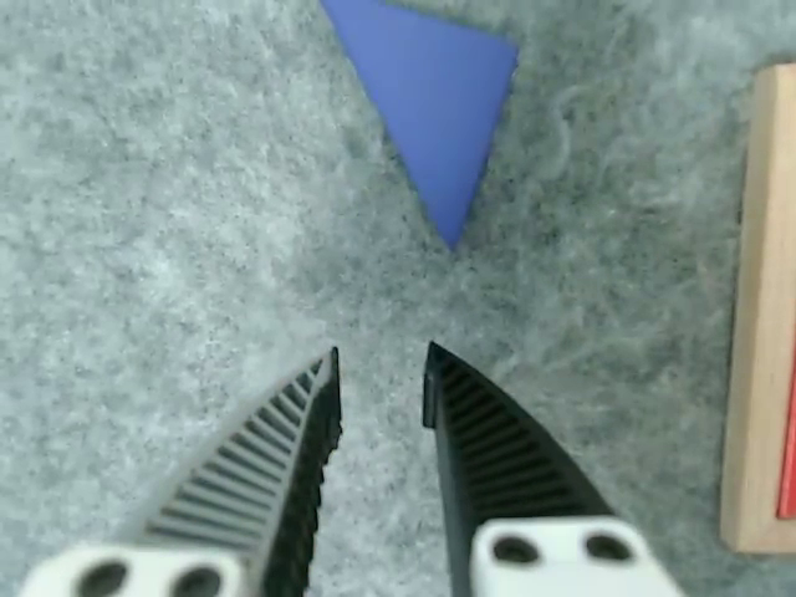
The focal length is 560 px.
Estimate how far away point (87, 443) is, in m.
0.145
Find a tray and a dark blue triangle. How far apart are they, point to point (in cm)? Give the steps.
Tray: pixel (764, 312), depth: about 12.9 cm
Dark blue triangle: pixel (430, 93), depth: about 12.1 cm
Offset in the image plane: about 9.0 cm
Depth offset = 12.9 - 12.1 = 0.8 cm
Distance = sqrt(offset in the image plane^2 + depth offset^2) = sqrt(9.0^2 + 0.8^2) = 9.0 cm
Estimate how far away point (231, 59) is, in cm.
12.8
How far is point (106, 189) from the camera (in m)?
0.133
